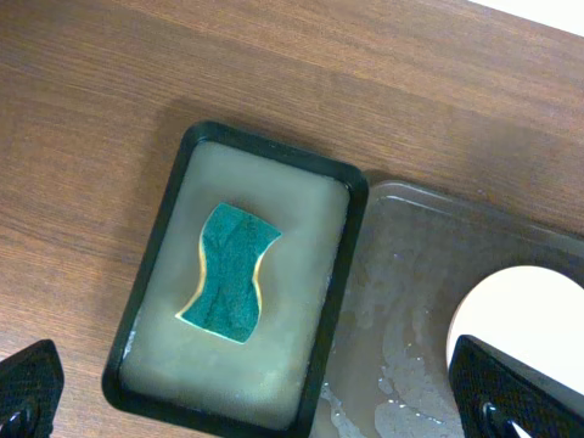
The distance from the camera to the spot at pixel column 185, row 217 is 38.9 cm.
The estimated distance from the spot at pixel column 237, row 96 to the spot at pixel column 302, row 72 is 8.0 cm.
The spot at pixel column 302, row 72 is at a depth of 44.9 cm.
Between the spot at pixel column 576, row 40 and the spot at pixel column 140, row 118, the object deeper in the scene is the spot at pixel column 576, row 40.
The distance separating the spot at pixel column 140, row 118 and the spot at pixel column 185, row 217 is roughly 11.7 cm.
